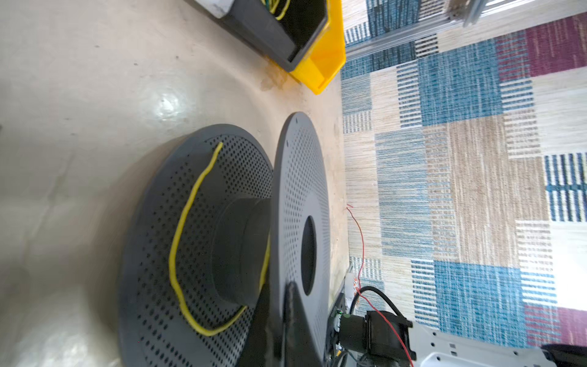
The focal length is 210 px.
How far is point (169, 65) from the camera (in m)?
0.143
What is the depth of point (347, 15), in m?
0.630
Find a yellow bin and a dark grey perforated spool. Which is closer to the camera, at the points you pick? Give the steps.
Yellow bin: at (325, 59), depth ≈ 35.1 cm
Dark grey perforated spool: at (160, 342), depth ≈ 11.9 cm
Compare the depths: 11.9 < 35.1
Closer: dark grey perforated spool
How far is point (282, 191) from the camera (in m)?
0.090
